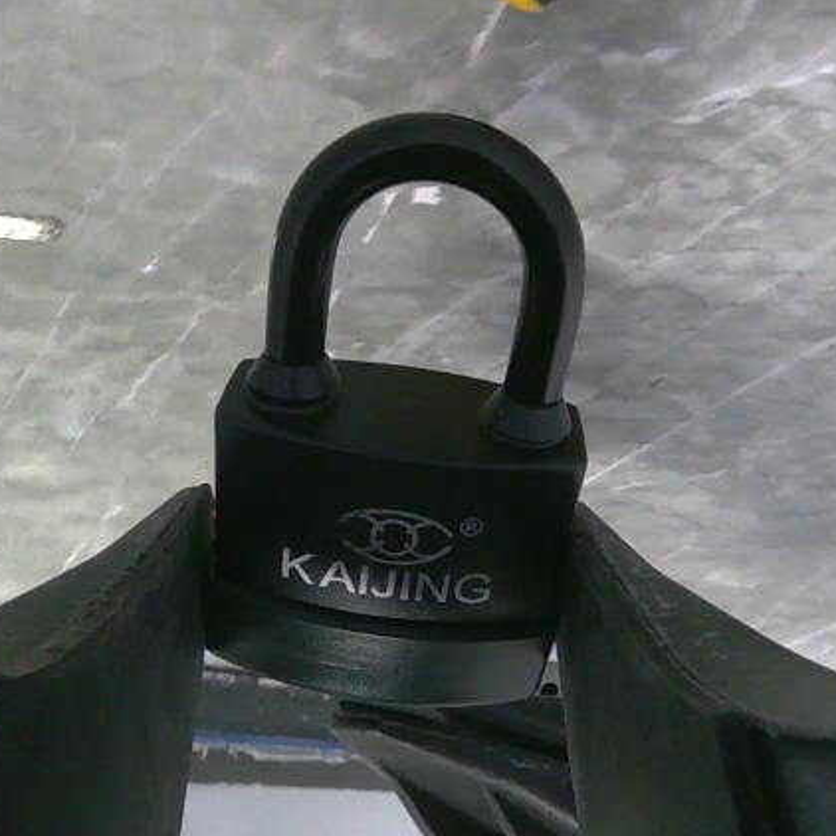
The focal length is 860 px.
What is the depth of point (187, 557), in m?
0.117
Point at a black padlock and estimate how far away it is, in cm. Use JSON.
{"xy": [399, 498], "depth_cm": 11.9}
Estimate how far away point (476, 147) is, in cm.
10.8
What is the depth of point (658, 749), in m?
0.076
